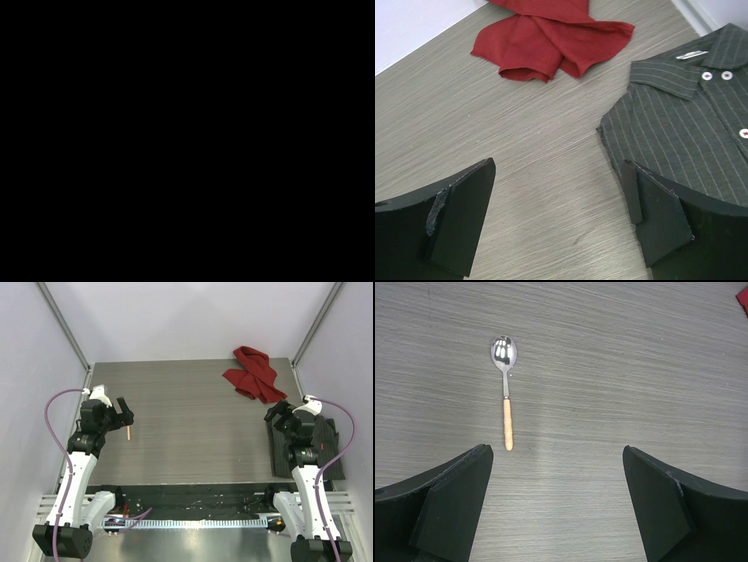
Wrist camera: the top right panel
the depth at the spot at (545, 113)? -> ~0.400 m.
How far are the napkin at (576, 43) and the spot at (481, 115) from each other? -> ~0.222 m.
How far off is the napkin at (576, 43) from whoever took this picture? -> ~0.398 m.
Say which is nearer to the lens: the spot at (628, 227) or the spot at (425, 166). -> The spot at (628, 227).
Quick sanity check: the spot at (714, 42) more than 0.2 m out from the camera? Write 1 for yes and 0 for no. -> 1
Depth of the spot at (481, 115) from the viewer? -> ~0.445 m.
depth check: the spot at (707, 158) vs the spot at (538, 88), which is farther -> The spot at (538, 88).
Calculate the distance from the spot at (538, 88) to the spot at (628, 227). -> ~0.275 m.
